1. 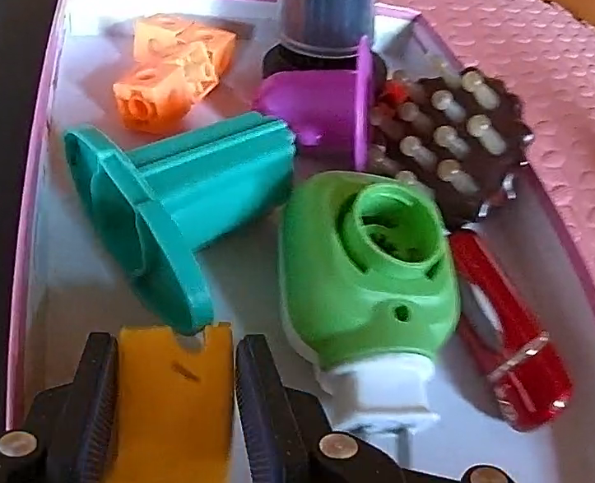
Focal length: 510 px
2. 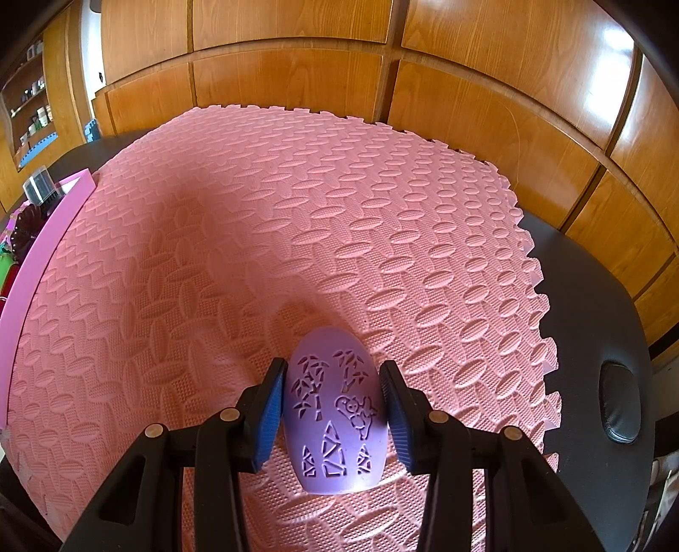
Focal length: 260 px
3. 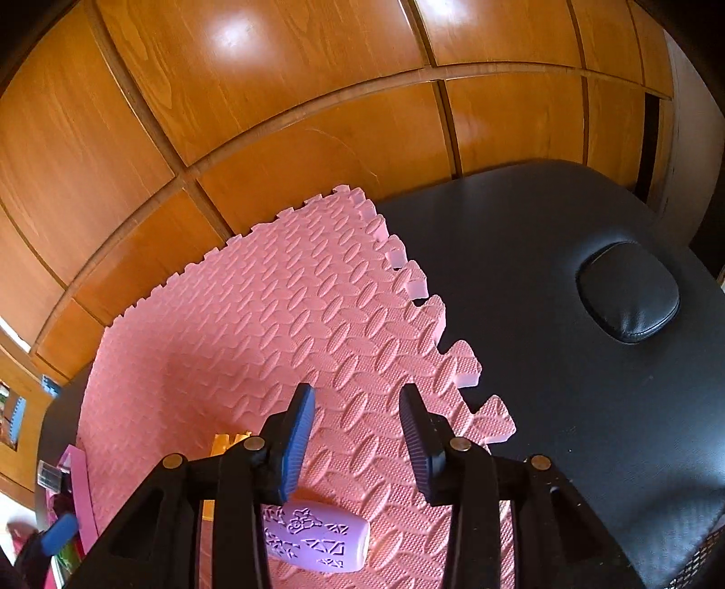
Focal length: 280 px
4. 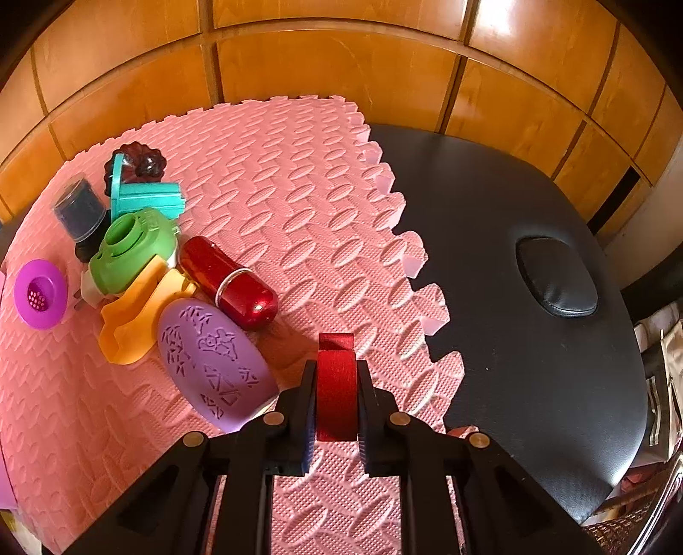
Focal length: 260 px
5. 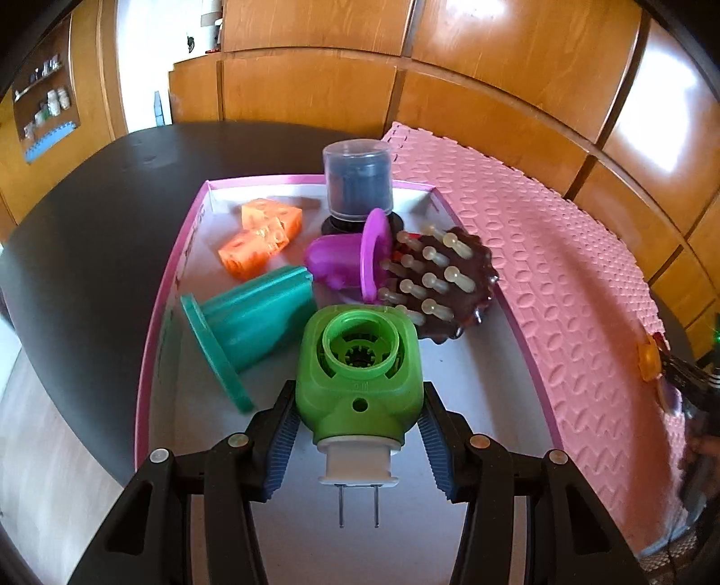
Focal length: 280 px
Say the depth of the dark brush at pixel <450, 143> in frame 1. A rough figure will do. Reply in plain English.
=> 16 centimeters from the camera.
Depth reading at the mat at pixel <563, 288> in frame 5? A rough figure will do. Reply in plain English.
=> Looks like 22 centimeters.
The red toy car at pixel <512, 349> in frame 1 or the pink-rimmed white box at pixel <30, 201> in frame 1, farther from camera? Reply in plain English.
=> I think the red toy car.
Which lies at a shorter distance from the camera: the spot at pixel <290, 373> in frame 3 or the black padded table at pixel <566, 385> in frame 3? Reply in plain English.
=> The black padded table at pixel <566, 385> in frame 3, it seems.
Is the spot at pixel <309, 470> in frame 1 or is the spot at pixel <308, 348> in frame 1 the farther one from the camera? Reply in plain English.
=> Looks like the spot at pixel <308, 348> in frame 1.
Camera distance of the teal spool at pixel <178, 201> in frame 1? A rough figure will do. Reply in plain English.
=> Roughly 13 centimeters.
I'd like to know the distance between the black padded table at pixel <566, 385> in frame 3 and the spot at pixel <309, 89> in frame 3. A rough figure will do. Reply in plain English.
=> The distance is about 41 centimeters.
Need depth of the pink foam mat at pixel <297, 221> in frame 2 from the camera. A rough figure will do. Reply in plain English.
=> Depth: 19 centimeters.
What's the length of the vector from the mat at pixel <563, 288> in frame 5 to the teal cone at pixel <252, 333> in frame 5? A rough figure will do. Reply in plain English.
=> Best guess: 28 centimeters.
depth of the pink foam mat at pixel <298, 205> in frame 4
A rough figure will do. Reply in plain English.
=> Somewhere near 19 centimeters.
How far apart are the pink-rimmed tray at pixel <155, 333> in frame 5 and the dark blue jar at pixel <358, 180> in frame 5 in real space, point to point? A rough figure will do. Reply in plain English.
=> They're about 13 centimeters apart.
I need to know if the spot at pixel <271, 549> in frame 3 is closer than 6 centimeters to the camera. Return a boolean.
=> false
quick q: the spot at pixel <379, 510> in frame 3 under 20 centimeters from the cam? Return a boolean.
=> true
